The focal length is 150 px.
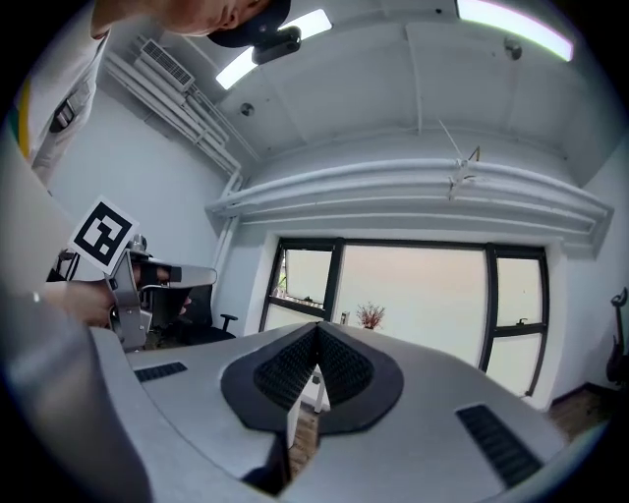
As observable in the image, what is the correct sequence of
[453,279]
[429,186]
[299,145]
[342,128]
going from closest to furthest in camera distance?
[429,186], [453,279], [342,128], [299,145]

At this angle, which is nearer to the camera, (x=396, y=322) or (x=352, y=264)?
(x=396, y=322)

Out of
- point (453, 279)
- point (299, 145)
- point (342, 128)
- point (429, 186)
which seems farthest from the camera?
point (299, 145)

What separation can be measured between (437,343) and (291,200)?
2048 mm

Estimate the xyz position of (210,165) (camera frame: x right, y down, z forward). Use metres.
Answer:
(-1.757, -1.412, 1.962)

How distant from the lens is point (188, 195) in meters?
1.730

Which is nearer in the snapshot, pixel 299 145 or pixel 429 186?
pixel 429 186

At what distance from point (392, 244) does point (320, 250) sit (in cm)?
84.0

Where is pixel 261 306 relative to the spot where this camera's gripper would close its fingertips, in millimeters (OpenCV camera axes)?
(-724, 699, 1749)

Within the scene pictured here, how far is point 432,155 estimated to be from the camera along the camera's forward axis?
116.6cm

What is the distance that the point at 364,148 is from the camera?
1.565 meters

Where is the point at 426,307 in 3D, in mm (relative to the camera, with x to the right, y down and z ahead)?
(1060, 551, 1190)

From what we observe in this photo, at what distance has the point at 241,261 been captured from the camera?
199.6 centimetres

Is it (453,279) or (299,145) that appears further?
(299,145)

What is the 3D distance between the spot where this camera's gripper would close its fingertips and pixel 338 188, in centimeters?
128.3

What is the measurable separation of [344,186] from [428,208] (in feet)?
2.677

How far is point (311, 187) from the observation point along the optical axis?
4.446 feet

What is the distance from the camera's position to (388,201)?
4.186ft

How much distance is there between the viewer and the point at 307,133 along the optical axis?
1.867m

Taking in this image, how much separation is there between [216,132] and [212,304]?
2.627m

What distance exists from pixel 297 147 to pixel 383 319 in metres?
2.598

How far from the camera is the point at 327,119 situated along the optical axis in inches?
63.82

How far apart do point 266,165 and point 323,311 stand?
2.509m

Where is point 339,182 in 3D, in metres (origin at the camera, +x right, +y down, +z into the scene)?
(0.205, -0.602, 1.235)

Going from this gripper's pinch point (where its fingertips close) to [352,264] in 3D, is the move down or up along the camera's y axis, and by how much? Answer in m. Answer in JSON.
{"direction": "down", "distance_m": 0.114}

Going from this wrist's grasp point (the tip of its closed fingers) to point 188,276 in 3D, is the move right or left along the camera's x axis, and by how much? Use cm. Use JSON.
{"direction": "left", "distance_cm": 16.1}

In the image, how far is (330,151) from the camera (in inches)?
70.04
